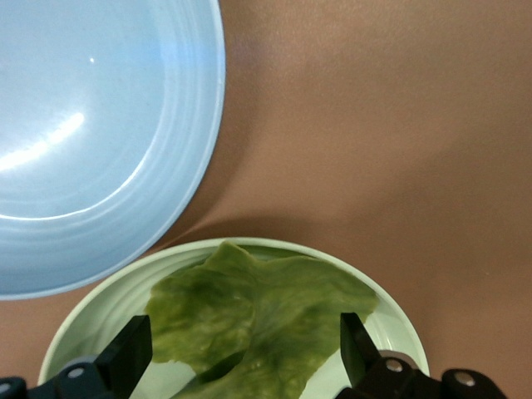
- Toward which side of the frame must the lettuce at <258, 320> be moved to get to the pale green plate at <391, 303>? Say left or right. Format: JSON
- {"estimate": "right"}
- Down or up in the image: which way moves the gripper toward the pale green plate at <391, 303>? Format: JSON
- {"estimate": "up"}
